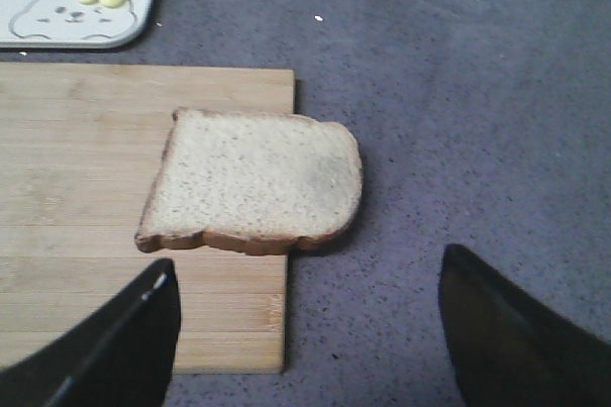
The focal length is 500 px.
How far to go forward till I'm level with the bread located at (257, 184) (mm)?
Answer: 201mm
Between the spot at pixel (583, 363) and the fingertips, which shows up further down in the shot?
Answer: the spot at pixel (583, 363)
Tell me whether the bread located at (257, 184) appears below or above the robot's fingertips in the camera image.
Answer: above
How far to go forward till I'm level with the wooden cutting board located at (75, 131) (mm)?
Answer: 254mm
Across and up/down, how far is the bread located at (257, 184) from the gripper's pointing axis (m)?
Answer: 0.035m left; 0.063m down
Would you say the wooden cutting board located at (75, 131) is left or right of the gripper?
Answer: left
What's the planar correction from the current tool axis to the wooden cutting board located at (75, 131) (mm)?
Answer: 175mm left; 45mm down
